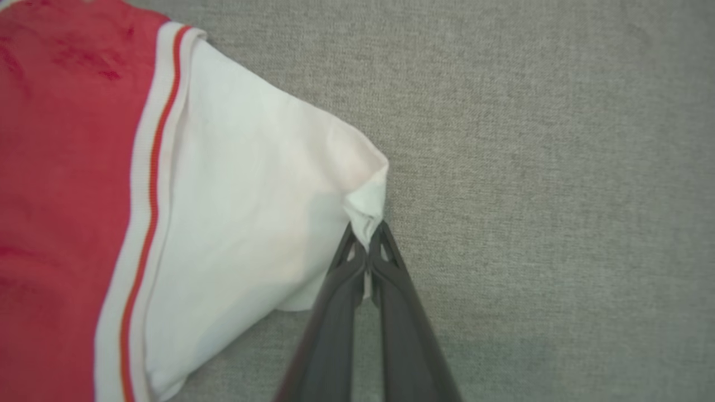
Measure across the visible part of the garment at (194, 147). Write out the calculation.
Real size ≈ 14.1 cm
Edge pixels: (194, 28), (194, 369)
Apparent size = 369 - 28 = 341 px
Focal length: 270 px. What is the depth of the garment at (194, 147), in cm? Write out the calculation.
Depth = focal length * real size / apparent size = 270 * 14.1 / 341 = 11.2 cm
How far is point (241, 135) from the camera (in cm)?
11.1
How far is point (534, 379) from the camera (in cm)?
11.7
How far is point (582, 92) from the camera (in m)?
0.123
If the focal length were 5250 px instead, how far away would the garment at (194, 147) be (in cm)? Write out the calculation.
Depth = focal length * real size / apparent size = 5250 * 14.1 / 341 = 217.1 cm
